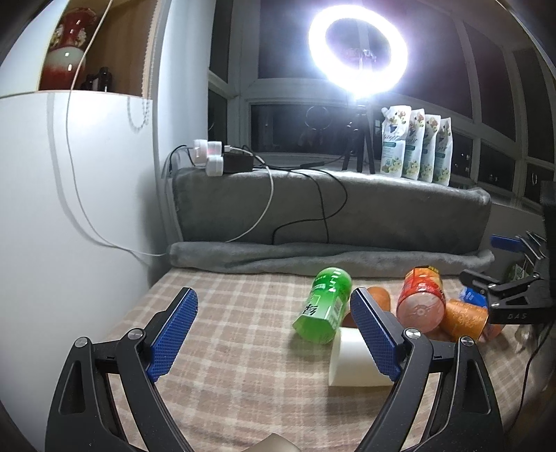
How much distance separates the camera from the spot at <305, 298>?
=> Roughly 14.4 inches from the viewpoint.
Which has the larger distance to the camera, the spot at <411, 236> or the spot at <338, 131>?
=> The spot at <338, 131> is more distant.
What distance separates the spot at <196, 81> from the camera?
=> The depth is 20.9 inches.
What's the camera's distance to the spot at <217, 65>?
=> Its depth is about 33.0 inches.
